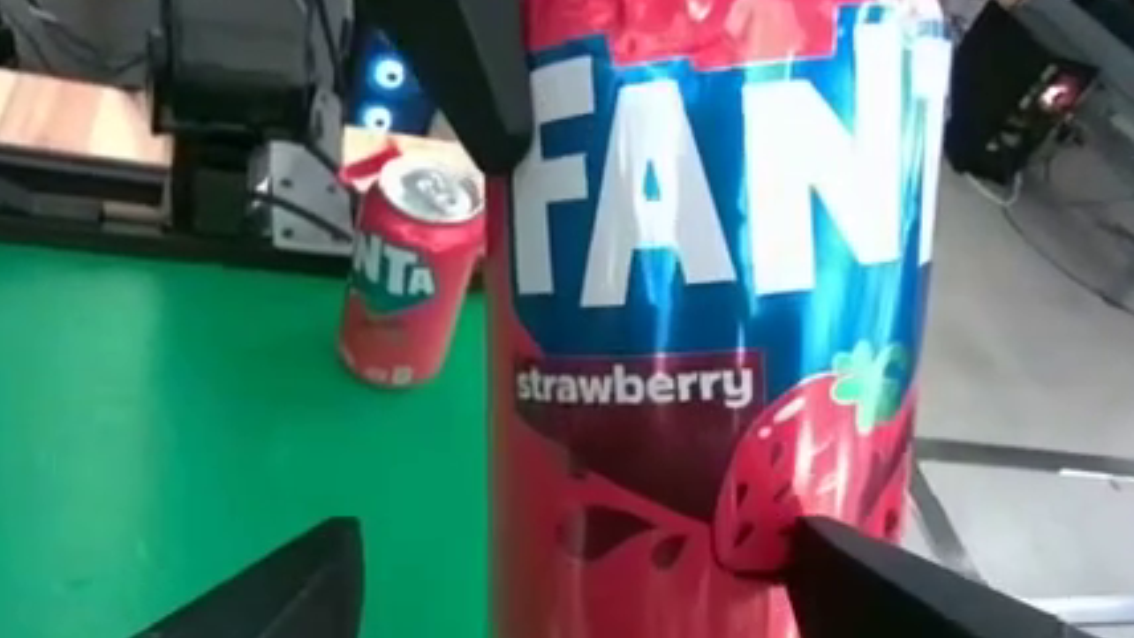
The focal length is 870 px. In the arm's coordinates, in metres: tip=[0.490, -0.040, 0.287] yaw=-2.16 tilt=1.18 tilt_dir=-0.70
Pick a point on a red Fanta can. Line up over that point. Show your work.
Red Fanta can: pixel (716, 199)
Spot straight below the gripper: (594, 568)
Error right in the image ≈ 0.003 m
Error up in the image ≈ 0.025 m
Image right, in the arm's axes = (cos(yaw), sin(yaw)) = (cos(-2.16), sin(-2.16)) = (-0.556, -0.831)
Image up, in the arm's axes = (-sin(yaw), cos(yaw)) = (0.831, -0.556)
Move = error right * image right + error up * image up = 0.003 * (-0.556, -0.831) + 0.025 * (0.831, -0.556) = (0.019, -0.016) m
Goal = tip + move = (0.490, -0.040) + (0.019, -0.016) = (0.509, -0.056) m
Distance to move = sqrt(0.019^2 + (-0.016)^2) = 0.025 m
Lined up before moving (within 0.02 m)? 0.025 >= 0.02, so no
